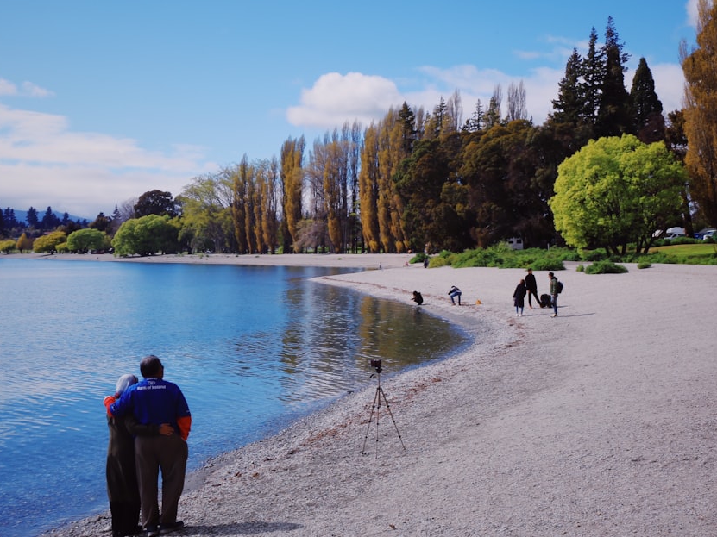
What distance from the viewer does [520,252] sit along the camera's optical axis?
47628mm

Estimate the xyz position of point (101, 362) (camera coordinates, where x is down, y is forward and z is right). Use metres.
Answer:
(3.11, 19.11, -8.50)

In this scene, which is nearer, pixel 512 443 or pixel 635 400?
pixel 512 443

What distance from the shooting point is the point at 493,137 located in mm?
56278

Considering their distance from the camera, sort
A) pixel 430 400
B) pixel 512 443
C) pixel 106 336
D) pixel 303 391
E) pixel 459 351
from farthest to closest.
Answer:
pixel 106 336 → pixel 459 351 → pixel 303 391 → pixel 430 400 → pixel 512 443

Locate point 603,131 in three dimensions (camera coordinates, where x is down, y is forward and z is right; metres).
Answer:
(-11.79, 51.49, 21.04)

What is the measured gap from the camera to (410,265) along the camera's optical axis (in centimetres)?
6003

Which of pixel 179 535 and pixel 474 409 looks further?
pixel 474 409

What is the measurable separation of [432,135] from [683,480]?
230 feet

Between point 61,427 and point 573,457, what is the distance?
33.0 feet

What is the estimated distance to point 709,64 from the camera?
3591cm

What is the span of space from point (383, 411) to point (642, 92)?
6431 centimetres

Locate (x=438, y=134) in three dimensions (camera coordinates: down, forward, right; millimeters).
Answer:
(-17463, 77405, 10449)

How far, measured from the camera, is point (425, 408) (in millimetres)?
11277

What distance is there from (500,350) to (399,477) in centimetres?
1049

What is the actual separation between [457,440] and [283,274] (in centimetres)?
5636

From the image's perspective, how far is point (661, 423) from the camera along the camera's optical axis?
8.37m

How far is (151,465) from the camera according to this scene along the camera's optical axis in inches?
229

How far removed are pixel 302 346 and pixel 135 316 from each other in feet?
47.8

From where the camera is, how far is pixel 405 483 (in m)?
7.15

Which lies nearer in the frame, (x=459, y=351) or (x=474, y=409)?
(x=474, y=409)

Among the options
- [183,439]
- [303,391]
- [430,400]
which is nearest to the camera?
[183,439]

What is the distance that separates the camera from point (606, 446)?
25.0 ft
